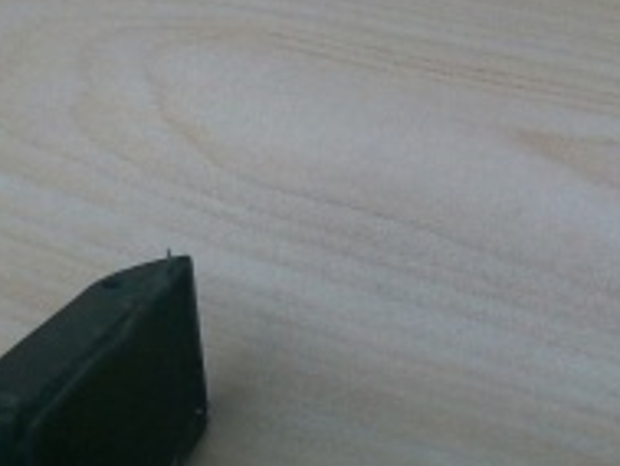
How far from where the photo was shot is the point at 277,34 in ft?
0.46

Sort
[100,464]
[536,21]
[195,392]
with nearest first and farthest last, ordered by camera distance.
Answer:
[100,464] < [195,392] < [536,21]

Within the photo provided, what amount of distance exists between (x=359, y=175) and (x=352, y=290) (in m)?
0.02

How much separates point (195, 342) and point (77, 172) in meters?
0.05

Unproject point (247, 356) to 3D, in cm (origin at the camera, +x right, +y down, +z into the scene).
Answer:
(-0.9, 1.8, 10.8)

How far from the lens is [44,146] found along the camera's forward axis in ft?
0.44

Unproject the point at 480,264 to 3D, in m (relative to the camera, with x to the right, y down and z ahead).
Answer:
(0.027, 0.005, 0.109)

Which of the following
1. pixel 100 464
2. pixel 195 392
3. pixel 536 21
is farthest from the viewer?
pixel 536 21

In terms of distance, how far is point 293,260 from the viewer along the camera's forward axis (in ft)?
0.38

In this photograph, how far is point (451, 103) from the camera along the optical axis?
125 mm

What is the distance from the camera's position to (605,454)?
91 millimetres

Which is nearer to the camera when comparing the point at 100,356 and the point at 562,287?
the point at 100,356

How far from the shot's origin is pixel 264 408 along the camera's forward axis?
0.10 m

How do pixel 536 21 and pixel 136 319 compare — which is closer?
pixel 136 319

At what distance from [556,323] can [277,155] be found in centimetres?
5.5

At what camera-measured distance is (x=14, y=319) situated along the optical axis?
4.62 inches

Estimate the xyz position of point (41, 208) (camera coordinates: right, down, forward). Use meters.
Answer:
(-0.043, -0.004, 0.127)

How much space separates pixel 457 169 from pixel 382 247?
0.76 inches

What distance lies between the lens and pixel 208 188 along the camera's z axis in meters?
0.12

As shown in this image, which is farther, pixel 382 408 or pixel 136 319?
pixel 382 408

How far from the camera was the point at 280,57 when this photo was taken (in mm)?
136
